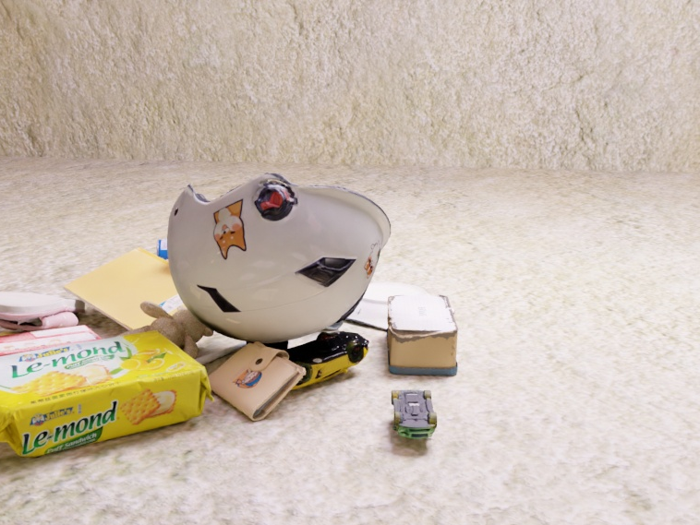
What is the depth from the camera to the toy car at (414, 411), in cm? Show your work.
Opposite edges: (414, 390), (414, 438)
Physical size across the view ≈ 5.0 cm
Size in the image = 438 - 390 = 48 px
Focal length ≈ 850 px
Depth = focal length × physical size / size in the image = 850 × 5.0 / 48 = 88.5 cm
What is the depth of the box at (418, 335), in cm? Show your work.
Opposite edges: (422, 294), (422, 375)
Physical size across the view ≈ 10.5 cm
Size in the image = 375 - 294 = 81 px
Depth = focal length × physical size / size in the image = 850 × 10.5 / 81 = 110.2 cm
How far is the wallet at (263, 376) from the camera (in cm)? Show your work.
Opposite edges: (285, 351), (233, 406)
Physical size across the view ≈ 8.6 cm
Size in the image = √((285 - 233)² + (406 - 351)²) = 76 px
Depth = focal length × physical size / size in the image = 850 × 8.6 / 76 = 96.2 cm
